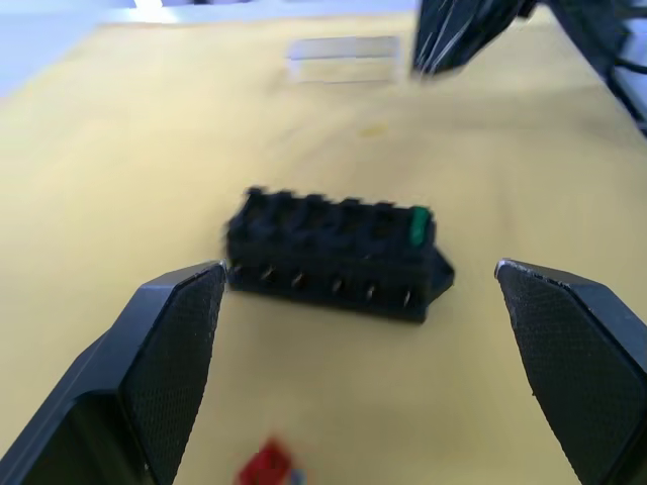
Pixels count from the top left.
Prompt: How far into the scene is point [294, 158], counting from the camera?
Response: 24.5 cm.

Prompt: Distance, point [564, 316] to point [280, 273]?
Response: 11.8 cm.

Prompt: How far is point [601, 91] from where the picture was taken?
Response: 28.1 cm.

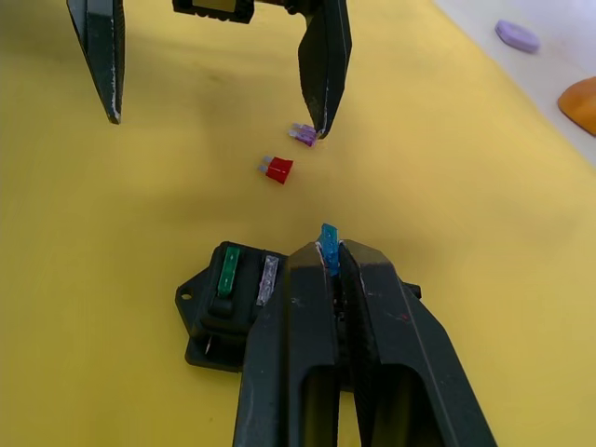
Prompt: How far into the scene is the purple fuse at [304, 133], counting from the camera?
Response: 25.7 cm.

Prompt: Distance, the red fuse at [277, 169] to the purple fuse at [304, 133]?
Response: 4.9 cm.

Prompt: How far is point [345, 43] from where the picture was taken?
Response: 15.2 cm.

